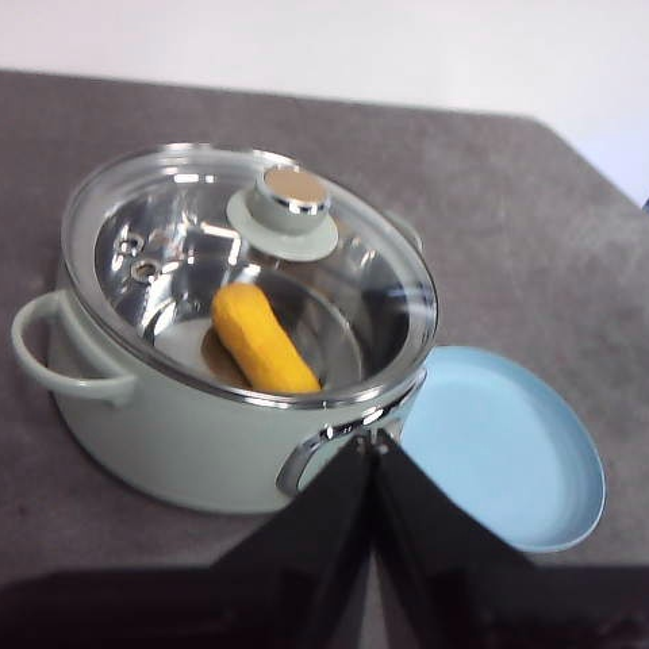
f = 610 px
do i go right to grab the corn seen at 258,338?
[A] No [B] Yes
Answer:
[A]
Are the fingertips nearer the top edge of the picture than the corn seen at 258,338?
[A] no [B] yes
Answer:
[A]
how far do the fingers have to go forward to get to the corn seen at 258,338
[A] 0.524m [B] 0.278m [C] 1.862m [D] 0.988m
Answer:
[B]
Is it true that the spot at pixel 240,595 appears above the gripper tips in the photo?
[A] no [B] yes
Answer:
[A]
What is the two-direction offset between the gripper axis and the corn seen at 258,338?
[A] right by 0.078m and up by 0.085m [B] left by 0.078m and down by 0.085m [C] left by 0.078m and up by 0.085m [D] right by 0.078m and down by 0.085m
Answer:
[B]
